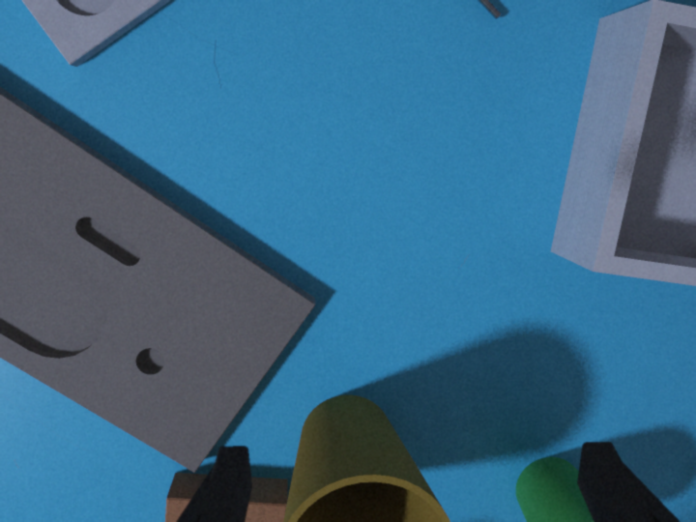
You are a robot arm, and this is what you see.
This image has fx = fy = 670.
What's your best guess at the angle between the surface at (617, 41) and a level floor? 90°
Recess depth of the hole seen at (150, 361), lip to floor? 0.007 m
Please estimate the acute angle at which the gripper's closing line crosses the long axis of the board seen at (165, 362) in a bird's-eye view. 37°
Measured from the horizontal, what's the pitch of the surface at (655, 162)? 0°
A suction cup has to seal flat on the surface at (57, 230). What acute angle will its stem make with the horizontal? 90°
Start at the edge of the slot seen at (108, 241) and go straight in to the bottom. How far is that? 0.007 m
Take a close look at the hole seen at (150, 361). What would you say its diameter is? 0.014 m
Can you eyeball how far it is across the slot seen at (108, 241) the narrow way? 0.011 m
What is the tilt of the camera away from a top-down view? 12°
